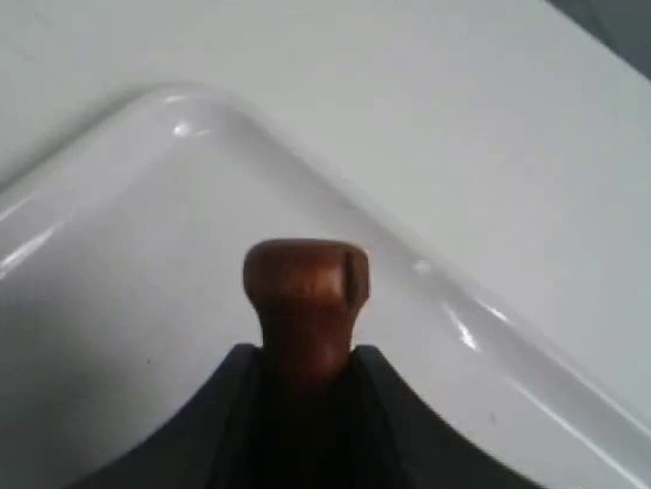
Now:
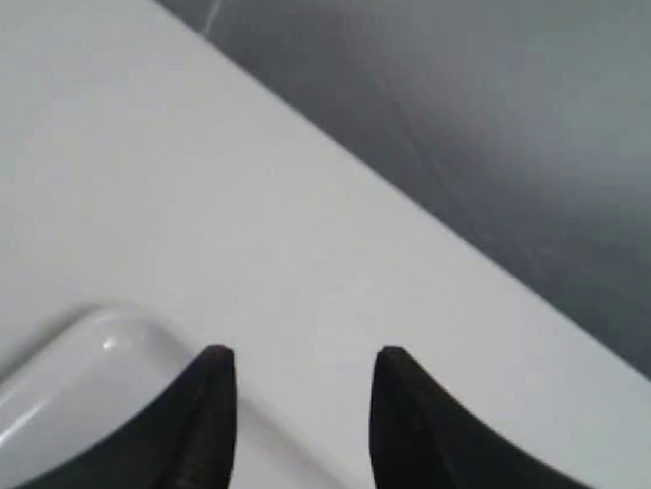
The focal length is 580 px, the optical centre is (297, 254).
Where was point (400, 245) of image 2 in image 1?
[552, 58]
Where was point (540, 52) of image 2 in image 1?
out of view
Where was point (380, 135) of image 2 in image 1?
out of view
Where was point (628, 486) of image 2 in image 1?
out of view
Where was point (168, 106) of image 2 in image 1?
out of view
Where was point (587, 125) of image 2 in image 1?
out of view
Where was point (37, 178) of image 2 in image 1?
out of view
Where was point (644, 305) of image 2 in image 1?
out of view
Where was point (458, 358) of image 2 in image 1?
[625, 205]
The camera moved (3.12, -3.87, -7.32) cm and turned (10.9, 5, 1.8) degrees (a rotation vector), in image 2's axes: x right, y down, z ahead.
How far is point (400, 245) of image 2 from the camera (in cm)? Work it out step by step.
Same point in image 1: (552, 58)
Lens distortion: small
With the camera's turn undone = (552, 58) rotated by (-10.9, -5, -1.8) degrees = (480, 173)
Shift in x = 480 − 400 = 80 px
Pixels from centre = 480 − 297 = 183 px
Depth = (focal length × move right − pixels from centre × move ahead) ÷ shift = (580 × 3.12 − 183 × (-7.32)) ÷ 80 = (1809.6 − (-1339.56)) ÷ 80 = 3149.16 ÷ 80 = 39.4 cm
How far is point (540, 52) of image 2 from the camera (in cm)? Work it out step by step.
Same point in image 1: out of view, so can't triangulate
Estimated depth ≈ 42.1 cm
